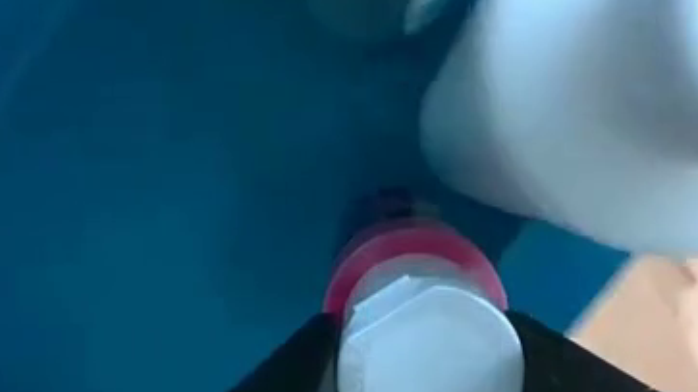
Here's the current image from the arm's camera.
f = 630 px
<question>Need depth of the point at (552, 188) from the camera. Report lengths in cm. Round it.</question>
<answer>8</answer>
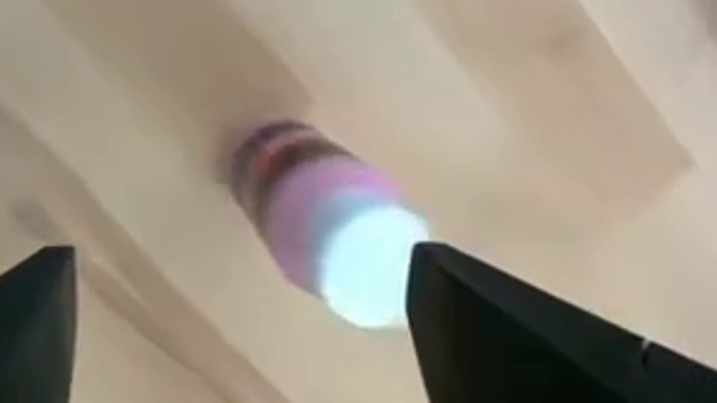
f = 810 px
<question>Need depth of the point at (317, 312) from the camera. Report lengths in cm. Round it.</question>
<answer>29</answer>
